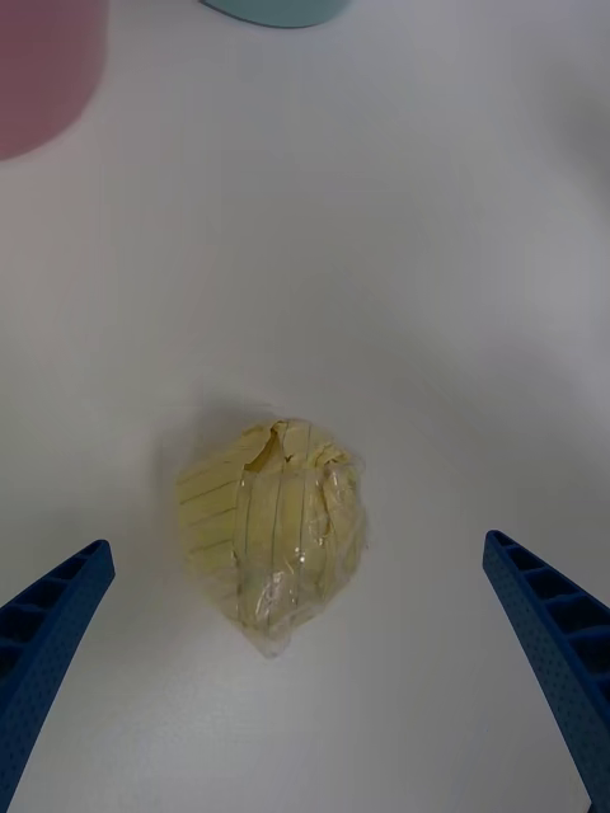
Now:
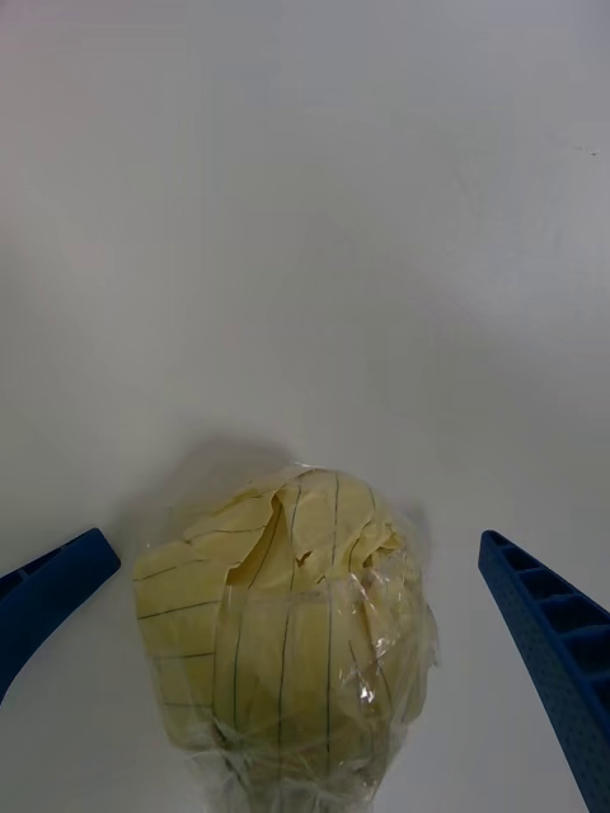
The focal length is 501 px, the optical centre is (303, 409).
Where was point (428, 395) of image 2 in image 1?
[375, 391]
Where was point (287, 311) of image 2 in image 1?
[279, 326]
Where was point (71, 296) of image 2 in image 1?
[135, 304]
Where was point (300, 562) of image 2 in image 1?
[287, 459]
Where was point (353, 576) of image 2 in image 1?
[318, 469]
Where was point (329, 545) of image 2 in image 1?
[304, 452]
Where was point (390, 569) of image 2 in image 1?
[340, 470]
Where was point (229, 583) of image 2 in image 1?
[245, 470]
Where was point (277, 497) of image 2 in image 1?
[273, 428]
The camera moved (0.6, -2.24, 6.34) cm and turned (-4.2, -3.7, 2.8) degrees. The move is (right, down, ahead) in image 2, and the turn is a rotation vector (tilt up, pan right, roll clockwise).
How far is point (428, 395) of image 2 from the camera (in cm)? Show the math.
In image 1: (375, 391)
Lens distortion: small
Without the rotation = (375, 391) rotated by (4.2, 3.7, -2.8) degrees = (407, 349)
Shift in y = 349 - 395 = -46 px
Pixels from centre = 349 - 409 = -60 px
Depth = (focal length * move down - pixels from centre * move ahead) / shift = (501 * (-2.24) - (-60) * 6.34) / (-46) = (-1122.24 - (-380.4)) / (-46) = -741.84 / (-46) = 16.1 cm
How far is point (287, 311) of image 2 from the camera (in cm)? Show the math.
In image 1: (279, 326)
Lens distortion: small
Without the rotation = (279, 326) rotated by (4.2, 3.7, -2.8) degrees = (306, 288)
Shift in y = 288 - 311 = -23 px
Pixels from centre = 288 - 409 = -121 px
Depth = (focal length * move down - pixels from centre * move ahead) / shift = (501 * (-2.24) - (-121) * 6.34) / (-23) = (-1122.24 - (-767.14)) / (-23) = -355.1 / (-23) = 15.4 cm
